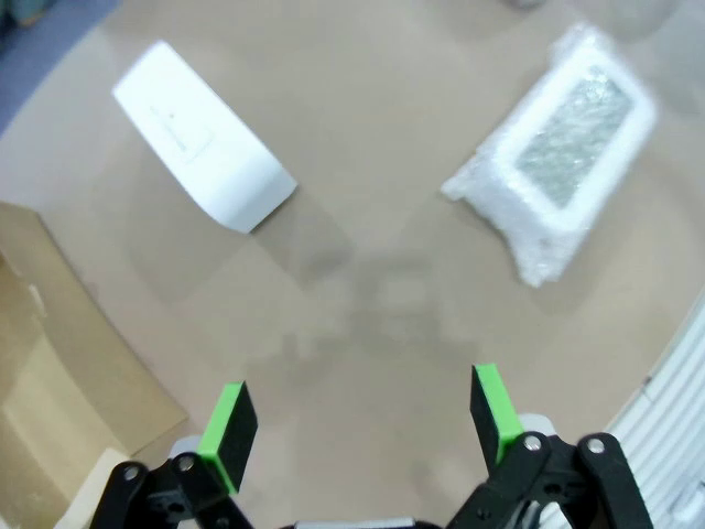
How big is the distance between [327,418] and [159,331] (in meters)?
0.139

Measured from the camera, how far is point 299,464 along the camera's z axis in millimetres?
263

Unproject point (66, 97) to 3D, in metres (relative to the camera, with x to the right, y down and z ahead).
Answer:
(-0.279, -0.167, 0.289)

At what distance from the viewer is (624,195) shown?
10.42 inches

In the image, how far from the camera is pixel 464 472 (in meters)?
0.259

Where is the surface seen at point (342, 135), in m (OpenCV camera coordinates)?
(-0.010, -0.096, 0.275)

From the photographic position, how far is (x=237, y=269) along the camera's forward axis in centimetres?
27.2

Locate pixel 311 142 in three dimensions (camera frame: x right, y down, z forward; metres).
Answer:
(-0.032, -0.091, 0.275)

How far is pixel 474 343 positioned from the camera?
26.4 cm

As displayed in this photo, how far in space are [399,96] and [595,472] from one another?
0.267m

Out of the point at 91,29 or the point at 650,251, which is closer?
the point at 650,251

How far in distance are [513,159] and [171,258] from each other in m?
0.242

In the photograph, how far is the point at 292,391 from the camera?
0.266 meters

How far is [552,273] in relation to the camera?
0.227 metres

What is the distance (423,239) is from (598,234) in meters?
0.138

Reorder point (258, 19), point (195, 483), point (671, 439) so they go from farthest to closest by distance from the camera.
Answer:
point (671, 439)
point (258, 19)
point (195, 483)

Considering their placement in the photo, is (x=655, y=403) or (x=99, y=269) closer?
(x=99, y=269)

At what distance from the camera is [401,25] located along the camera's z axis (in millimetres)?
278

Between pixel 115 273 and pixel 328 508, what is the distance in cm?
24.3

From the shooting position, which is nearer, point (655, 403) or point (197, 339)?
point (197, 339)

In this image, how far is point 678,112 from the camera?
0.872ft

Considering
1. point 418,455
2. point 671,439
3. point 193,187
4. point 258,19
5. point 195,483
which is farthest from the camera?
point 671,439

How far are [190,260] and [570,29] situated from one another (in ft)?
1.221
